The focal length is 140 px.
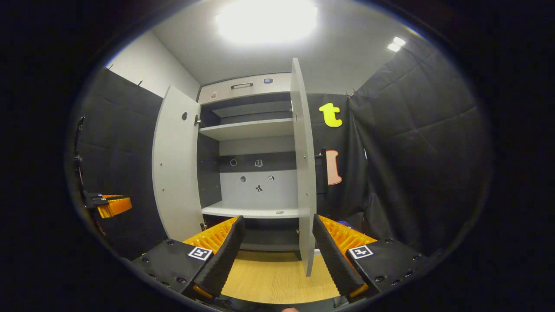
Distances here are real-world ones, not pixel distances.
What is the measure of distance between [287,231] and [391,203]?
656mm

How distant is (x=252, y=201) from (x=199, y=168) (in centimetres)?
34.1

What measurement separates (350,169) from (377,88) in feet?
2.181

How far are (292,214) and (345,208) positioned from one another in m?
0.614

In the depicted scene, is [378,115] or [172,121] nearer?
[172,121]

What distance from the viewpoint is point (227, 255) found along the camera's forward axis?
78 millimetres

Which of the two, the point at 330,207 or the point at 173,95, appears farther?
the point at 330,207

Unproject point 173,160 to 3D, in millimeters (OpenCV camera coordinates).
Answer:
(-354, 5, 373)

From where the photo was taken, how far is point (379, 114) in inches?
24.78

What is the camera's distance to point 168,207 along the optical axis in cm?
31.3

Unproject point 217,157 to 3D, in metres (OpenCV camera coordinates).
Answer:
(-0.331, -0.014, 0.714)

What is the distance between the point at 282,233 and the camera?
685mm

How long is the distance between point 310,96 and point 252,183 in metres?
0.892

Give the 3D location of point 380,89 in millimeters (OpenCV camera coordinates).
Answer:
(605, -473, 556)

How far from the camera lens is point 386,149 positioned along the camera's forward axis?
62.9 cm

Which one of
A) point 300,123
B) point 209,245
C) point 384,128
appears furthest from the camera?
point 384,128

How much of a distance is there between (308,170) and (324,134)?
78.3cm

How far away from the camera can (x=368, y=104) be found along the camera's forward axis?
712 millimetres

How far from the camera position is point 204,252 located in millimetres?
63

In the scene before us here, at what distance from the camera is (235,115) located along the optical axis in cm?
70.9

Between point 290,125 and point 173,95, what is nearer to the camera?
point 173,95

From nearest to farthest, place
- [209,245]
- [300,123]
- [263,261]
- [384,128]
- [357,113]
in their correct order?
[209,245], [300,123], [263,261], [384,128], [357,113]

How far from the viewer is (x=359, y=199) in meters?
0.841
